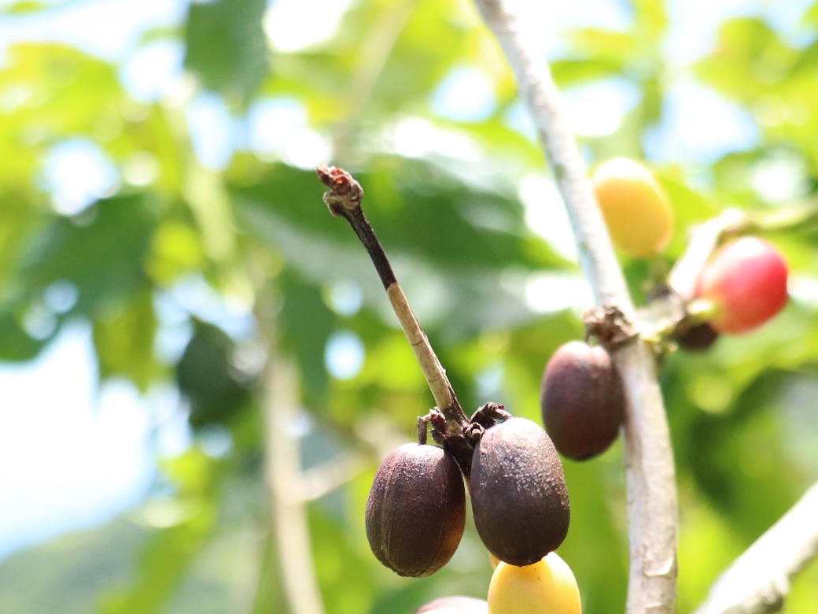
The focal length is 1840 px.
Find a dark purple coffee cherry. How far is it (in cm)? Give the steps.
Position in the image: (518, 492)
Endpoints: (512, 419), (525, 563)
Size in pixels = √((525 − 512)² + (563 − 419)²) = 145 px
Actual size ≈ 1.4 cm
Distance = focal length × actual size ÷ size in pixels = 1840 × 1.4 ÷ 145 = 17.8 cm
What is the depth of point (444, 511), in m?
0.181
